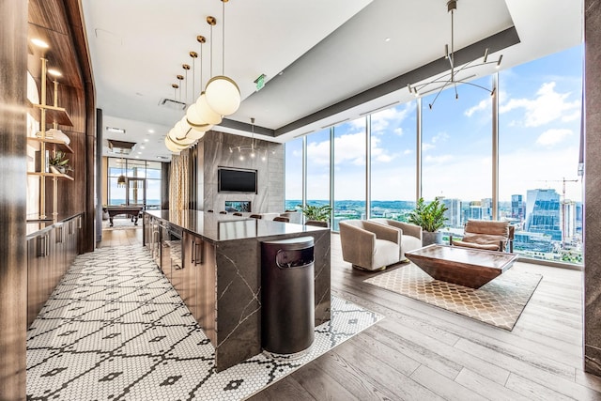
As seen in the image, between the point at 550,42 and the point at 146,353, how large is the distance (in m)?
5.63

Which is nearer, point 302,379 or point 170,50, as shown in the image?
point 302,379

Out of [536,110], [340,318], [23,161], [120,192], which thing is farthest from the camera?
[120,192]

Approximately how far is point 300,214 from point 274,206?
1.29 metres

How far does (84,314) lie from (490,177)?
21.0 feet

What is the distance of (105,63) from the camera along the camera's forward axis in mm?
3945

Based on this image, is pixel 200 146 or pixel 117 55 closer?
pixel 117 55

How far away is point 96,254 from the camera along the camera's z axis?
4840mm

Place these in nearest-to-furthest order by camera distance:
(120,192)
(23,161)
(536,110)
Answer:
(23,161) < (536,110) < (120,192)

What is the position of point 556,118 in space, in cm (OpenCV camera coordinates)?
(427, -136, 414)

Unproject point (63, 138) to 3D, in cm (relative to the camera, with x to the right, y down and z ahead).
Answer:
(-343, -90, 359)

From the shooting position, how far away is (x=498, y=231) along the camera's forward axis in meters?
4.32

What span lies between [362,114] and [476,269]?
451cm

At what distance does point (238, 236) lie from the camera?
179cm

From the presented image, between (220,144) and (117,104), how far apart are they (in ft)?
9.03

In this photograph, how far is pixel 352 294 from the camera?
296cm

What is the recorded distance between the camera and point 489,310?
2498mm

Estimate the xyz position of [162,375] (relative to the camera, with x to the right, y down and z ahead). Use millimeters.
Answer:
(-888, 1128, 1602)

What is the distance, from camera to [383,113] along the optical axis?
6.55 metres

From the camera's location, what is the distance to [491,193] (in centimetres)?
477

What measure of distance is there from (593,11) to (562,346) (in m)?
2.39

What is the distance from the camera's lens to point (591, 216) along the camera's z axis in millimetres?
1646

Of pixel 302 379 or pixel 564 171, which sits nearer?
pixel 302 379
